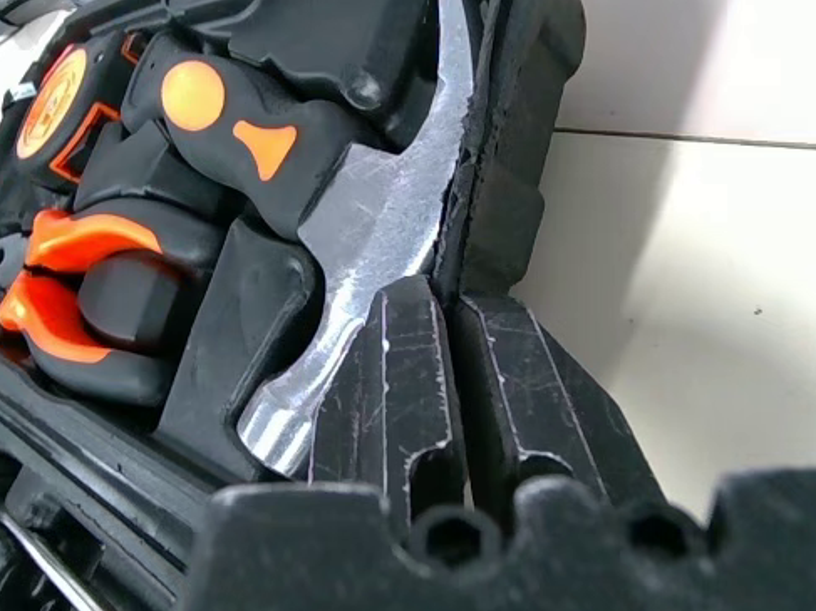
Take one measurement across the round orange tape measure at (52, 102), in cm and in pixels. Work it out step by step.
True size ≈ 4.4 cm
Edges: (23, 158), (82, 49)
Size in pixels = √((82 - 23)² + (158 - 49)²) = 124 px
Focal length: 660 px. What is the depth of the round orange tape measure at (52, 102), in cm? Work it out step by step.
Depth = focal length × true size / size in pixels = 660 × 4.4 / 124 = 23.4 cm
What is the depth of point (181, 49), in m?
0.190
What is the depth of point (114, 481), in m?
0.141
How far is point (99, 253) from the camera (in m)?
0.177
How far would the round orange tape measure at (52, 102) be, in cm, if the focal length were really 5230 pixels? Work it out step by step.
Depth = focal length × true size / size in pixels = 5230 × 4.4 / 124 = 185.6 cm
